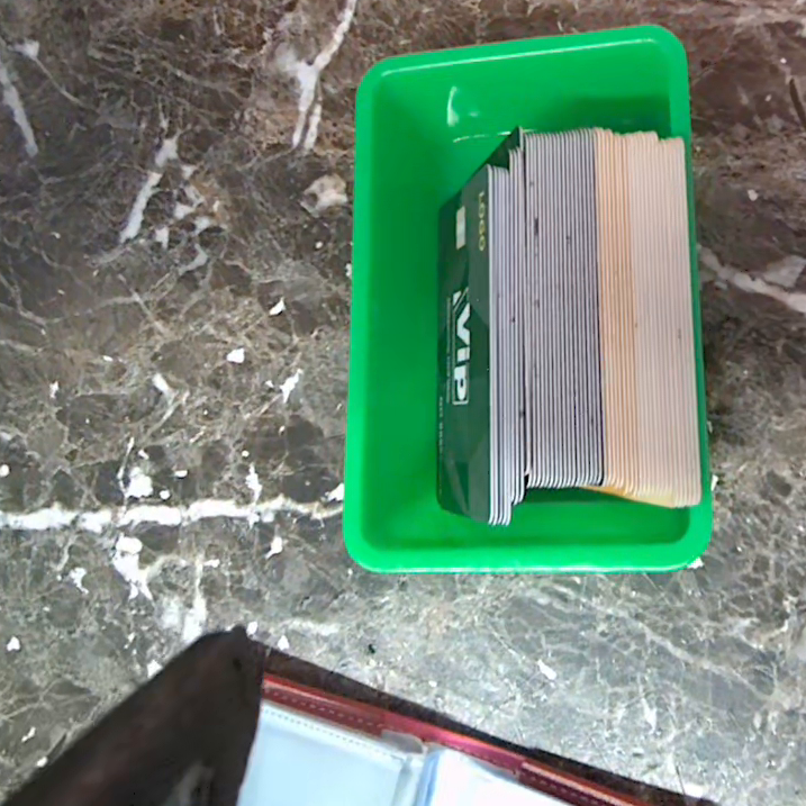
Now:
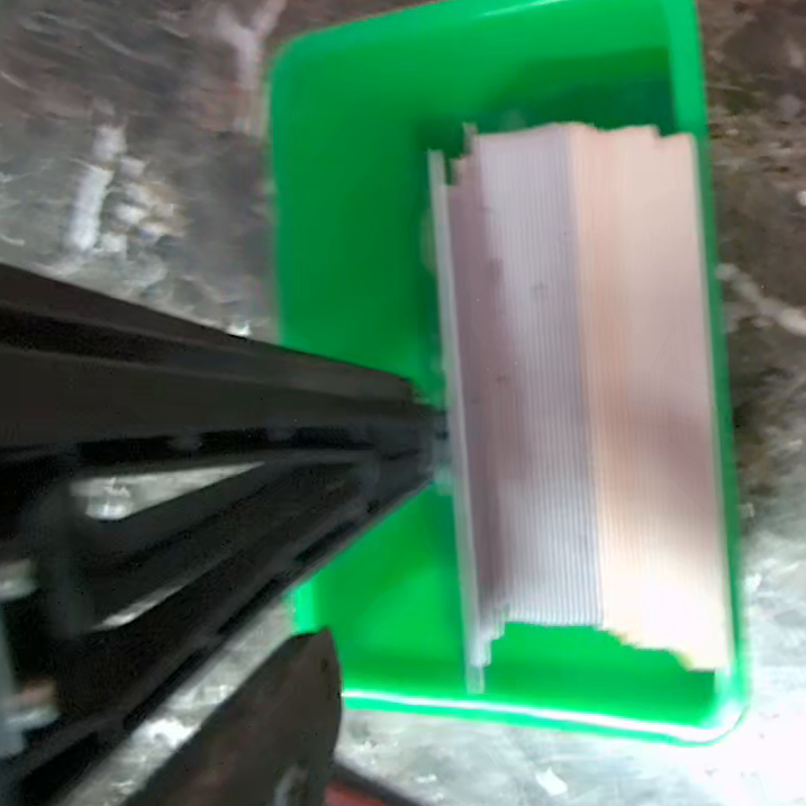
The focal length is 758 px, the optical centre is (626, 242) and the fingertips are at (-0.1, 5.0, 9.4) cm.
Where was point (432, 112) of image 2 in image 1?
[476, 127]
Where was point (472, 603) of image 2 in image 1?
[503, 473]
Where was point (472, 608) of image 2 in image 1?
[502, 477]
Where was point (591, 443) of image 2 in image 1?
[602, 347]
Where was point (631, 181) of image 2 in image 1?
[638, 167]
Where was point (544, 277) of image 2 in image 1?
[572, 230]
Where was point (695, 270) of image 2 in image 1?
[682, 228]
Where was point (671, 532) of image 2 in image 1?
[661, 410]
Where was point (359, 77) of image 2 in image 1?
[426, 93]
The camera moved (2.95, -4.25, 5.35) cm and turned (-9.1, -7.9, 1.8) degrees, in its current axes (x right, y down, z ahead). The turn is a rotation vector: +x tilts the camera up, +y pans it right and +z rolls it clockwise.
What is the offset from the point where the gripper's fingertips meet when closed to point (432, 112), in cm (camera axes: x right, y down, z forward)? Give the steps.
In image 1: (476, 127)
Lens distortion: small
Without the rotation = (476, 127) rotated by (9.1, 7.9, -1.8) degrees = (574, 6)
Shift in x = 574 - 432 = 142 px
Pixels from centre = 574 - 626 = -52 px
Depth = (focal length * move right - pixels from centre * move ahead) / shift = (758 * 2.95 - (-52) * 5.35) / 142 = (2236.1 - (-278.2)) / 142 = 2514.3 / 142 = 17.7 cm
Right of the camera ~ -4.5 cm
Down from the camera ~ -2.8 cm
From the fingertips = (right, down, depth) - fingertips = (-4.5, -2.8, 17.7) - (-0.1, 5.0, 9.4) = (-4.4, -7.8, 8.3) cm
Between the fingers? no
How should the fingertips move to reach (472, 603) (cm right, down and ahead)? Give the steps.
In image 1: (503, 473)
Lens distortion: small
Without the rotation = (503, 473) rotated by (9.1, 7.9, -1.8) degrees = (616, 346)
Shift in y = 346 - 603 = -257 px
Pixels from centre = 346 - 242 = 104 px
Depth = (focal length * move down - pixels from centre * move ahead) / shift = (758 * (-4.25) - 104 * 5.35) / (-257) = (-3221.5 - 556.4) / (-257) = -3777.9 / (-257) = 14.7 cm
Right of the camera ~ -3.0 cm
Down from the camera ~ 6.5 cm
From the fingertips = (right, down, depth) - fingertips = (-3.0, 6.5, 14.7) - (-0.1, 5.0, 9.4) = (-2.9, 1.5, 5.3) cm
Between the fingers? no
